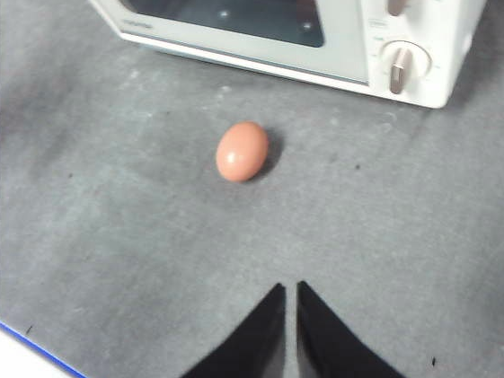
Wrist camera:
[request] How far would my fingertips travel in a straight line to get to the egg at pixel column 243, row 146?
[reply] Distance is 0.243 meters.
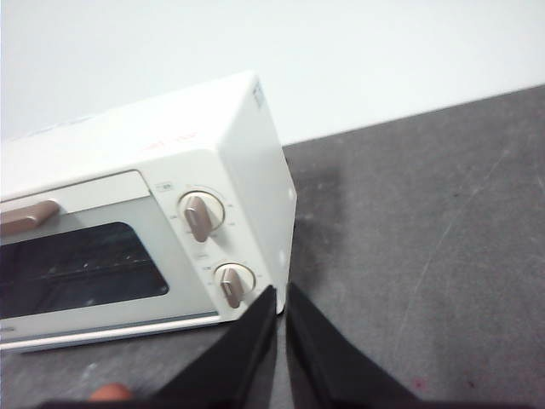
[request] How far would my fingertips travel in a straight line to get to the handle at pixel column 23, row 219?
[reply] Distance is 0.251 meters.
